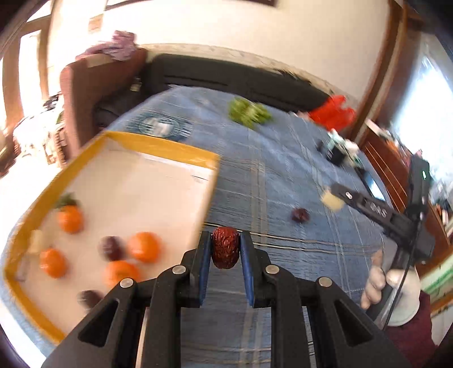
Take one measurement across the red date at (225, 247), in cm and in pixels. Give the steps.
Actual size ≈ 2.8 cm
Edges: (225, 269), (226, 226)
Size in the image = sqrt((226 - 225)^2 + (269 - 226)^2) = 43 px
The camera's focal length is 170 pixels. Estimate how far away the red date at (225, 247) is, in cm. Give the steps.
Depth = focal length * actual size / size in the image = 170 * 2.8 / 43 = 11.1 cm
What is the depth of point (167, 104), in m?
0.463
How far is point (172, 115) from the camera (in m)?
0.420
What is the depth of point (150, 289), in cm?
6.4
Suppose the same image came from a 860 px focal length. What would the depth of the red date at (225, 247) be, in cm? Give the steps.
Depth = focal length * actual size / size in the image = 860 * 2.8 / 43 = 56.0 cm
